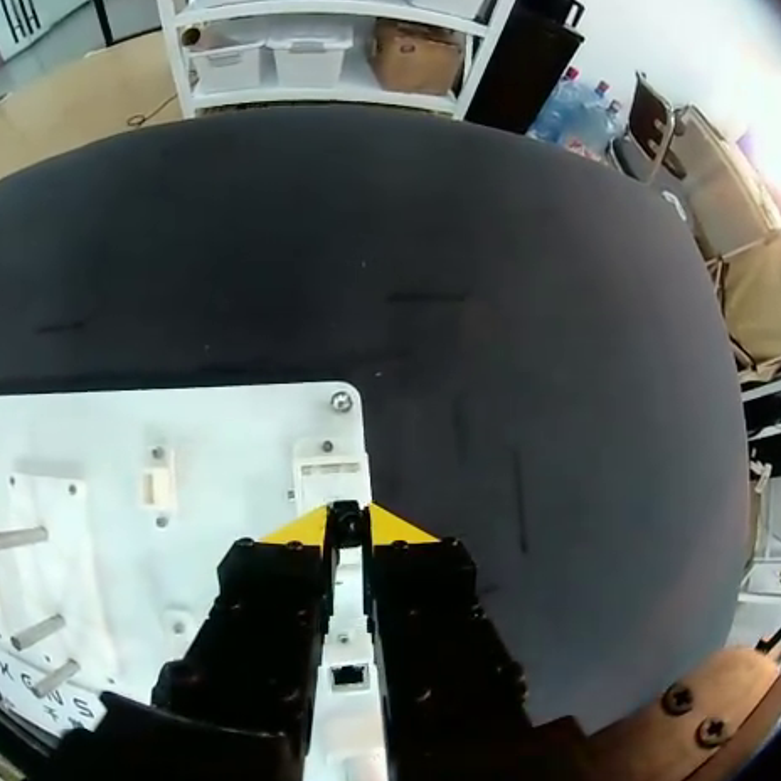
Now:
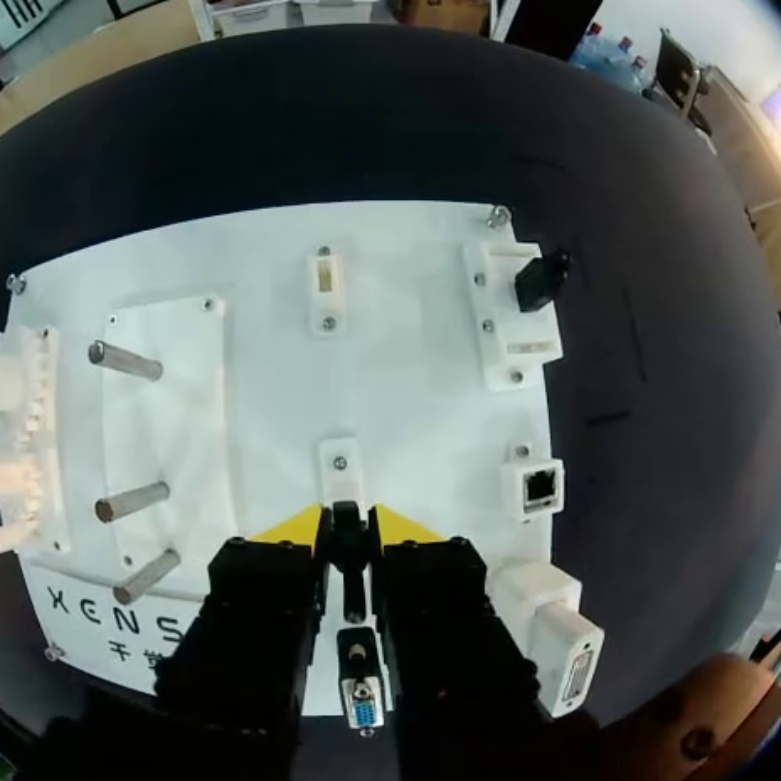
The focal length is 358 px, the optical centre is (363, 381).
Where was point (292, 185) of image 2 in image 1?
[143, 359]
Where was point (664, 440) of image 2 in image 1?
[547, 608]
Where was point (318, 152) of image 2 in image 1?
[171, 314]
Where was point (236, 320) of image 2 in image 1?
[95, 504]
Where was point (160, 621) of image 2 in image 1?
[76, 701]
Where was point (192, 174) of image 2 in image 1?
[69, 331]
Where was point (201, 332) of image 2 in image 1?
[69, 512]
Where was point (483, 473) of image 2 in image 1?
hidden
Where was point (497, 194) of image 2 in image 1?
[356, 358]
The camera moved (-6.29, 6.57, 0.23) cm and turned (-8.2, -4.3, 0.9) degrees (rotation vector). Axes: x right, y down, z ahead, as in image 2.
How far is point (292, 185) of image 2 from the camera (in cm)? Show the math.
Match in image 1: (143, 359)
Lens distortion: too large to triangulate
Depth by eye ≈ 15.6 cm
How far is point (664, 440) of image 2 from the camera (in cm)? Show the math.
Match in image 1: (547, 608)
Lens distortion: too large to triangulate
Depth by eye ≈ 15.1 cm
